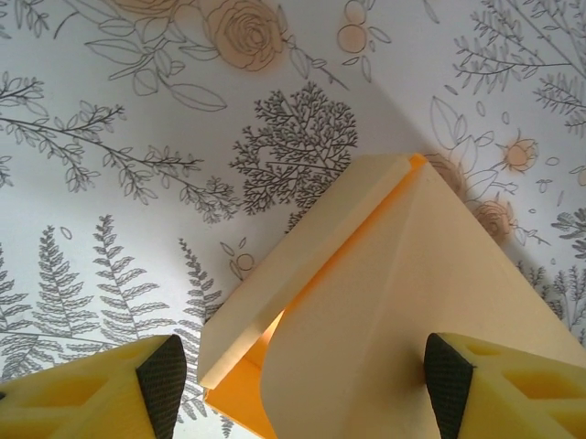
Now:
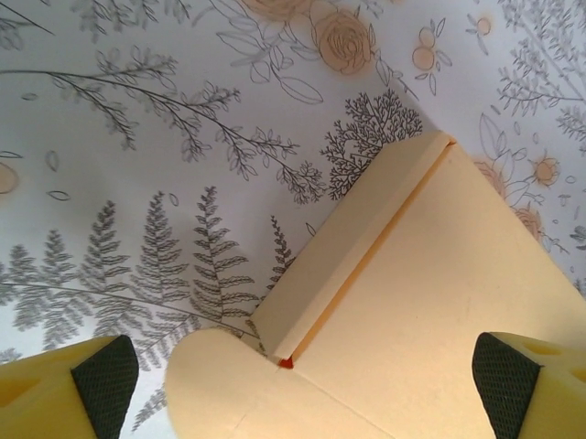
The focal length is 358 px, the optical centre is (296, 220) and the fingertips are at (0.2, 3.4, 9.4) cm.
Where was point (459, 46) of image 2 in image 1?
[399, 17]
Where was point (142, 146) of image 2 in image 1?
[19, 181]
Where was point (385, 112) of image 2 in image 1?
[307, 110]
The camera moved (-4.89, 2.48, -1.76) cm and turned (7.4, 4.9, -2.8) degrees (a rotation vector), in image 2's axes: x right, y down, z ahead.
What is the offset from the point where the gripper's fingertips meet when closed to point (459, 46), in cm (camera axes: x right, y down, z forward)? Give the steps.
Same point in image 1: (399, 17)
Lens distortion: small
With the camera's turn undone = (399, 17) rotated by (-7.4, -4.9, 2.8) degrees = (369, 82)
Disparity in x = 369 − 459 = -90 px
Pixels from centre = 369 − 296 = 73 px
Depth = (focal length × move right − pixels from centre × move ahead) / disparity = (358 × (-4.89) − 73 × (-1.76)) / (-90) = (-1750.62 − (-128.48)) / (-90) = -1622.14 / (-90) = 18.0 cm
Right of the camera ≈ 8.3 cm
Down from the camera ≈ -8.9 cm
From the fingertips = (right, down, depth) − fingertips = (8.3, -8.9, 18.0) − (0.2, 3.4, 9.4) = (8.1, -12.3, 8.6) cm
Would the fingertips close on that exact spot? no
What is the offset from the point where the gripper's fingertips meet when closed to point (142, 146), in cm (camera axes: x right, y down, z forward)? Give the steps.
Same point in image 1: (19, 181)
Lens distortion: small
With the camera's turn undone = (19, 181) rotated by (-7.4, -4.9, 2.8) degrees = (-30, 211)
Disparity in x = -30 − 142 = -172 px
Pixels from centre = -30 − 296 = -326 px
Depth = (focal length × move right − pixels from centre × move ahead) / disparity = (358 × (-4.89) − (-326) × (-1.76)) / (-172) = (-1750.62 − 573.76) / (-172) = -2324.38 / (-172) = 13.5 cm
Right of the camera = (x − centre x) × depth / focal length = (142 − 296) × 13.5 / 358 = -5.8 cm
Down from the camera = (y − centre y) × depth / focal length = (146 − 220) × 13.5 / 358 = -2.8 cm
From the fingertips = (right, down, depth) − fingertips = (-5.8, -2.8, 13.5) − (0.2, 3.4, 9.4) = (-6.0, -6.2, 4.1) cm
Would the fingertips close on that exact spot? no
